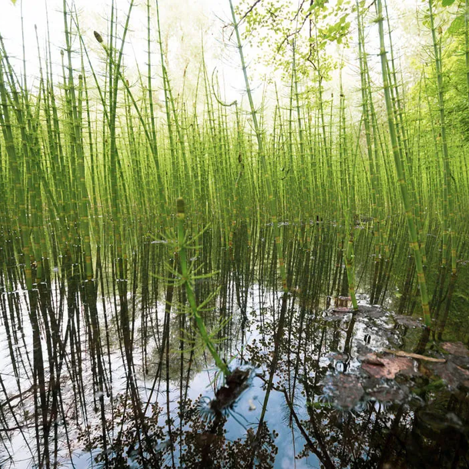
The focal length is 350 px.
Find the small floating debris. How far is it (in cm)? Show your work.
Pixel: (416, 356)
Edges: (386, 350), (445, 361)
Size in pixels = √((445 - 386)² + (361 - 350)²) = 60 px
Real size ≈ 8.4 cm
Distance from the camera = focal length · real size / size in pixels = 350 · 8.4 / 60 = 49.0 cm
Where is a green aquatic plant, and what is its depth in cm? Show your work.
Pixel: (189, 288)
Edges: (177, 198), (224, 375)
Size in pixels = √((224 - 177)² + (375 - 198)²) = 183 px
Real size ≈ 21.1 cm
Distance from the camera = focal length · real size / size in pixels = 350 · 21.1 / 183 = 40.4 cm
